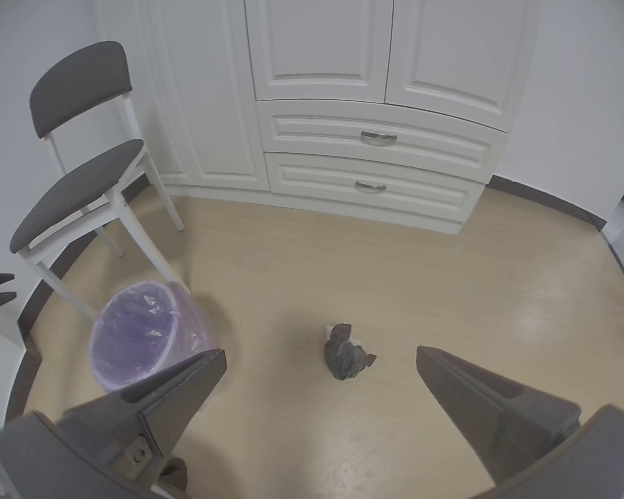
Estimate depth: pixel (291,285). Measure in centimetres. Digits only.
64.3
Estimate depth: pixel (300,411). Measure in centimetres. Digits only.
40.7
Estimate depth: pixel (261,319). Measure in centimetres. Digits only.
57.0
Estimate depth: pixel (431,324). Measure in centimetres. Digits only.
52.9
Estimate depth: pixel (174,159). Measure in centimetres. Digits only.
83.6
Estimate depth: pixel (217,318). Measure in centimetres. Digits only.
57.3
